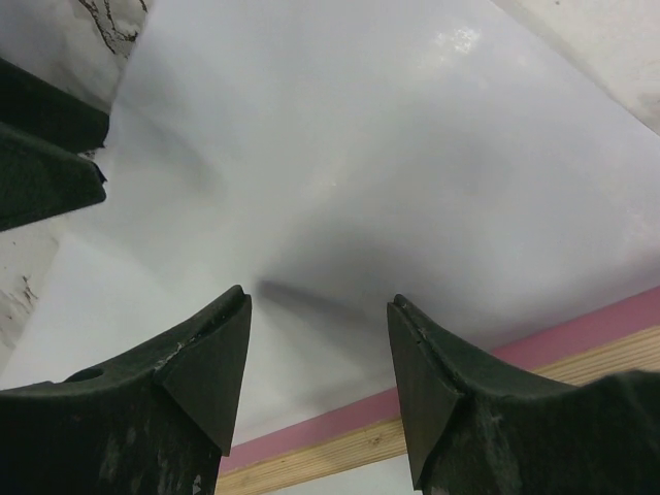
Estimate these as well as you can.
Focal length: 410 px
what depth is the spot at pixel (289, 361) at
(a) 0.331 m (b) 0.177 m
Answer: b
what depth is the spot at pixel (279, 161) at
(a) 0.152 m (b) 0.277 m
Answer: a
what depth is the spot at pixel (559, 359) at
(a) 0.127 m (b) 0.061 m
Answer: a
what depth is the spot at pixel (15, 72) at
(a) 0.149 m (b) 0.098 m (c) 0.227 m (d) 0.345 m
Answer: a
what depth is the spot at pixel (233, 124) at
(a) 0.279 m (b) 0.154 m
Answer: b
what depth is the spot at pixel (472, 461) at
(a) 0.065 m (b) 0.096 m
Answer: a
